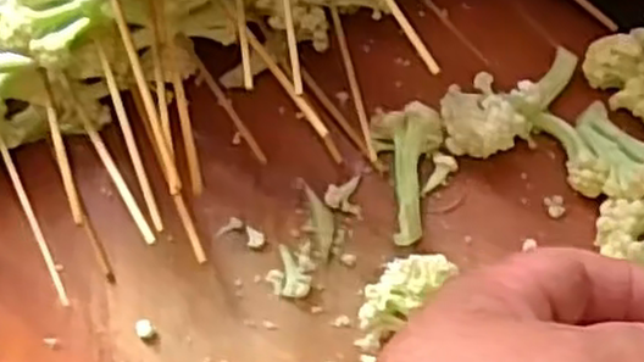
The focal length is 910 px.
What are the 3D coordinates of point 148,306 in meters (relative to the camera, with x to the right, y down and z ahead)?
(-0.080, 0.058, 0.433)

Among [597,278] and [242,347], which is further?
[242,347]

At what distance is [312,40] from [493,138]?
10.8 cm

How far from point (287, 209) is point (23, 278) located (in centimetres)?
13.0

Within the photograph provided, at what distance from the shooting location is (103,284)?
0.44m

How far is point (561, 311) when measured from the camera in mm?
261

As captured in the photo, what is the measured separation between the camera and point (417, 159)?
1.414 ft

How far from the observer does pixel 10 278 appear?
1.490 feet

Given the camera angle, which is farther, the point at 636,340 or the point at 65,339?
the point at 65,339

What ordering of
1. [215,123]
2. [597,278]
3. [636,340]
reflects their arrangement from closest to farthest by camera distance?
[636,340] < [597,278] < [215,123]

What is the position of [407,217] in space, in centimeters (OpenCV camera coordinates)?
(4.0, 1.7, 41.9)

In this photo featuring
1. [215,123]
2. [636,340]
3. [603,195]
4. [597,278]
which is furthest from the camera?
[215,123]

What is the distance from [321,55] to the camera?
45.9 centimetres

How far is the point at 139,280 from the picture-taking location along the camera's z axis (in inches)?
17.20

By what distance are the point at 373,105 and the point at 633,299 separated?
8.34 inches

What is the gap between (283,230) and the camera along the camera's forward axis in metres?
0.44

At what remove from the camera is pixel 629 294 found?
10.66 inches

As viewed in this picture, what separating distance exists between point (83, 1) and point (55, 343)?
0.16 m

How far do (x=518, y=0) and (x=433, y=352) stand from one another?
0.28m

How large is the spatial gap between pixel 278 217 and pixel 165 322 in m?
0.07

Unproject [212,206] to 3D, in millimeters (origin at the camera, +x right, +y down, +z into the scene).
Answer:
(-52, 12, 446)

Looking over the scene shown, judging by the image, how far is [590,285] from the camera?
270 millimetres

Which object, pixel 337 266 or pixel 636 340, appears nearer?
pixel 636 340
